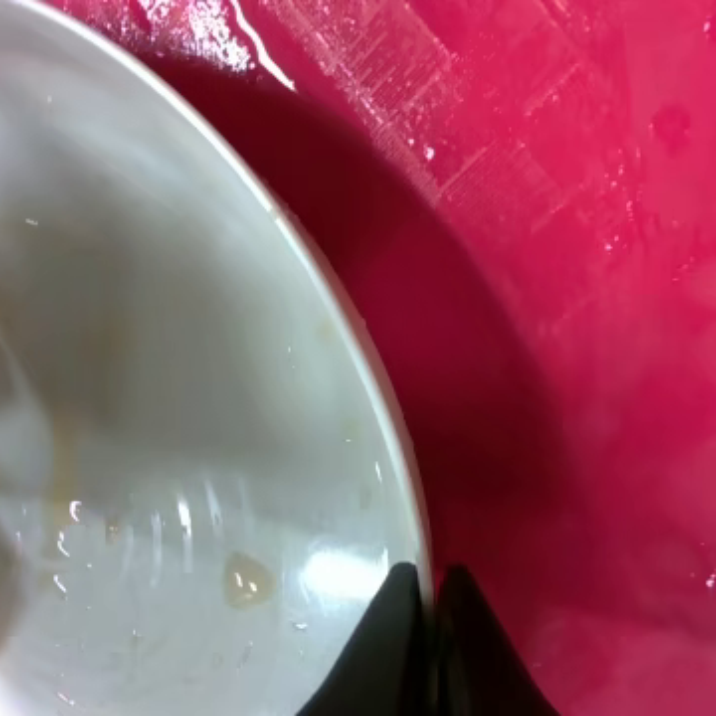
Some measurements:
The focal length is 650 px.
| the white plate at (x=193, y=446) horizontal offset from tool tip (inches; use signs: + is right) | -1.6 |
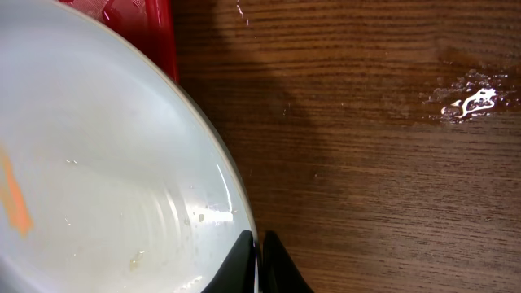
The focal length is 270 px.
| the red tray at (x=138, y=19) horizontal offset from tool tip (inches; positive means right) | -1.9 |
